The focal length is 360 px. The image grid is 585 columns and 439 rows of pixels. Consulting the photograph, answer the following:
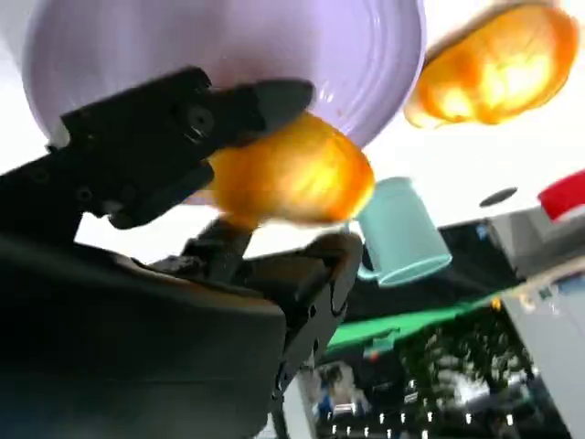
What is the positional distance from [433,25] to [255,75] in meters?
0.109

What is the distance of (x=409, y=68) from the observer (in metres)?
0.200

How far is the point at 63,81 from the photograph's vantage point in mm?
159

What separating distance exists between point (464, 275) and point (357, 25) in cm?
87.1

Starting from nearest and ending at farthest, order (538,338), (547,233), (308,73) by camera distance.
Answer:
(308,73) → (547,233) → (538,338)

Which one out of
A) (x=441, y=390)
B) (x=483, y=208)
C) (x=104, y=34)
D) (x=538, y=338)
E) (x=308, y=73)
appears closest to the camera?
(x=104, y=34)

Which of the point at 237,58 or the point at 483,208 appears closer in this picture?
the point at 237,58

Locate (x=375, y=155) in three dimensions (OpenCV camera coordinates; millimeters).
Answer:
(75, -62, 326)

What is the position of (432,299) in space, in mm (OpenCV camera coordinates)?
(346, 190, 884)

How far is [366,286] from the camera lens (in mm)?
840

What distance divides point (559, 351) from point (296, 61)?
2716mm

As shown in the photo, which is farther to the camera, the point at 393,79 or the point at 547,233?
the point at 547,233

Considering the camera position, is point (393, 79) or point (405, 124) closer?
point (393, 79)

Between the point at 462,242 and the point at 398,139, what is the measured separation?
72.6 centimetres

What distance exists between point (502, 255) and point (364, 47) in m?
0.960

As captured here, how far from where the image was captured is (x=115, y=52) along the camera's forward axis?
0.540ft

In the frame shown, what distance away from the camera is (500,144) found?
0.375 metres

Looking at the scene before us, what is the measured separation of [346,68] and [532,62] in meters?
0.105

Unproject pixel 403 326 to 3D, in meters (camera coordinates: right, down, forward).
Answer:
(0.317, 0.296, 1.025)

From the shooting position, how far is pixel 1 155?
0.661 feet

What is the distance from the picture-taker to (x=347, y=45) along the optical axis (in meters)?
0.195

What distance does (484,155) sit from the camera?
390 mm

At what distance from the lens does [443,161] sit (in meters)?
0.376
